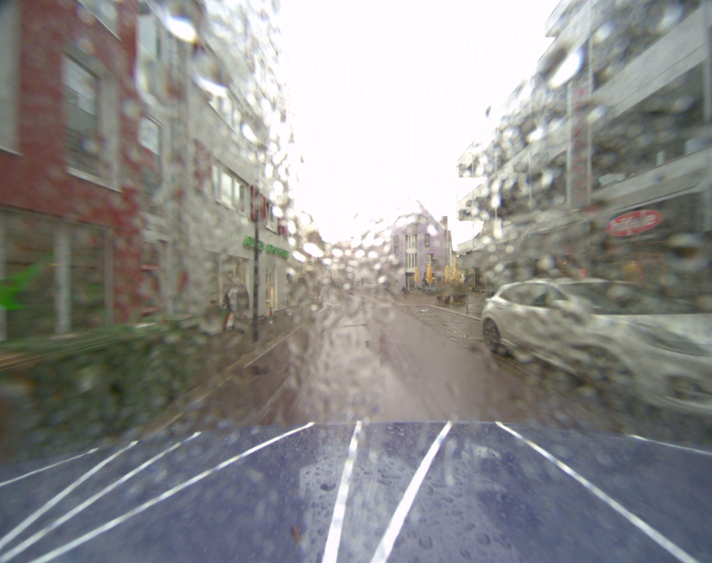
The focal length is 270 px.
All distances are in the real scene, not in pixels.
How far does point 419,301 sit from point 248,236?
48.6 feet

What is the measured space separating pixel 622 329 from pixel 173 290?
8.13m

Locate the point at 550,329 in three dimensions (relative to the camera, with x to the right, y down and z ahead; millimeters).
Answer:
(2844, 693, 3874)

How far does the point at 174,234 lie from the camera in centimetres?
656

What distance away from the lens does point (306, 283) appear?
1173 inches

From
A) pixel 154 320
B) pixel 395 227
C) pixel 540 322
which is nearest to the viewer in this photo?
pixel 540 322

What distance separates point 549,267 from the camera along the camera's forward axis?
14.0 metres

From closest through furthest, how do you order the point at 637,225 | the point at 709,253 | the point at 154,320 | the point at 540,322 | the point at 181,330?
1. the point at 181,330
2. the point at 540,322
3. the point at 154,320
4. the point at 637,225
5. the point at 709,253

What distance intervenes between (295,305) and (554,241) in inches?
504

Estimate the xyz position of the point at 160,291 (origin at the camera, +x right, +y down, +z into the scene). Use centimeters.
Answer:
(-451, 24, 633)

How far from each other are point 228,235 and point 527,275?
17812 millimetres

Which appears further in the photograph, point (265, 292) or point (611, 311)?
point (265, 292)

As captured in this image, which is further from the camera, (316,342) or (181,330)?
(316,342)

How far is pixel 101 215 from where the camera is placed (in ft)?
15.2

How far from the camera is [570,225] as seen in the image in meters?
10.4

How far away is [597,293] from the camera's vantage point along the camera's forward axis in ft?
12.9

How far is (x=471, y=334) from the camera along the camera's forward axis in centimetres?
783

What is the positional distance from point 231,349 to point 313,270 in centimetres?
2585

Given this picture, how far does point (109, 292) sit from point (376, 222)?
5785 centimetres

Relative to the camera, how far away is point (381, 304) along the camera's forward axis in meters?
20.0

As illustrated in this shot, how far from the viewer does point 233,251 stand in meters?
8.91

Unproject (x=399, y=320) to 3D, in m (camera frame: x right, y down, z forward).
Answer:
(1.84, 1.63, 11.22)

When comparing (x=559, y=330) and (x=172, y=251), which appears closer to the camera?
(x=559, y=330)
